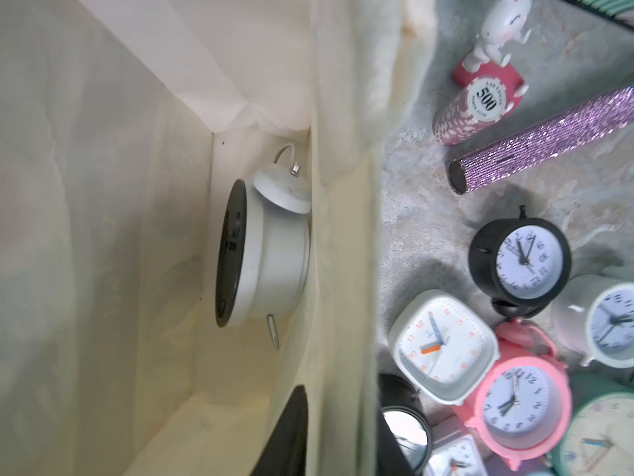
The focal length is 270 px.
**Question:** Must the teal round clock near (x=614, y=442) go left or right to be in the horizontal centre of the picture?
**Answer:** left

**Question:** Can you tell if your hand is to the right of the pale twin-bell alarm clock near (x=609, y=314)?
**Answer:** no

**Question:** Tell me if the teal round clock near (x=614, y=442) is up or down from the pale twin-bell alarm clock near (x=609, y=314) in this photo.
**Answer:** down

